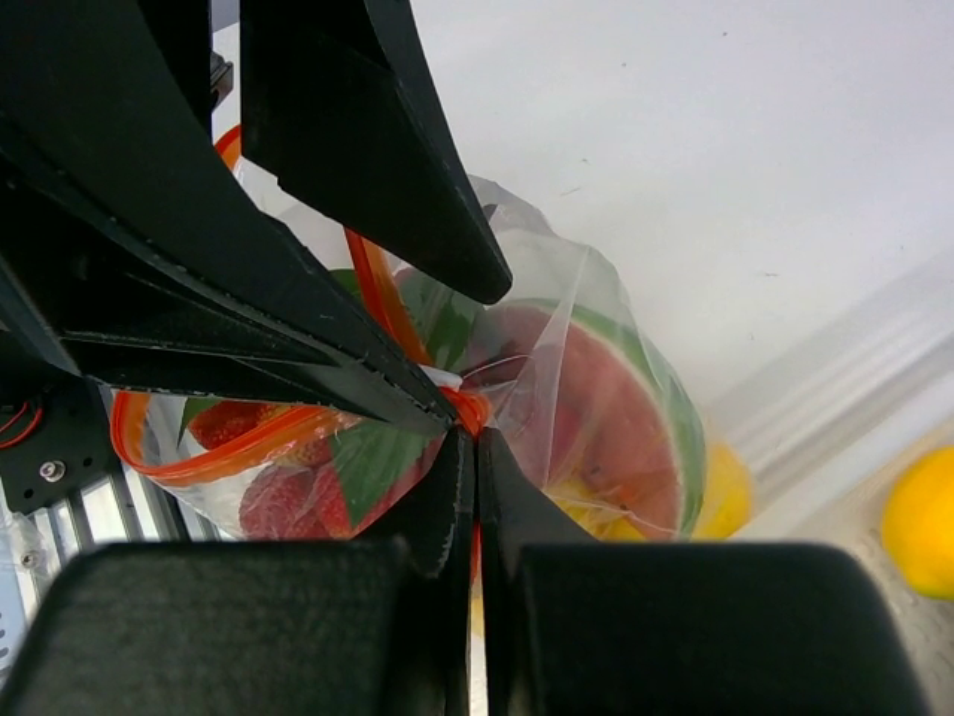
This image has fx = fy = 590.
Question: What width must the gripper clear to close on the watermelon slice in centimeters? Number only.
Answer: 6.2

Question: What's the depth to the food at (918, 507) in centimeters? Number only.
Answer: 28.6

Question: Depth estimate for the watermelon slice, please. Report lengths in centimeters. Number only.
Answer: 20.6

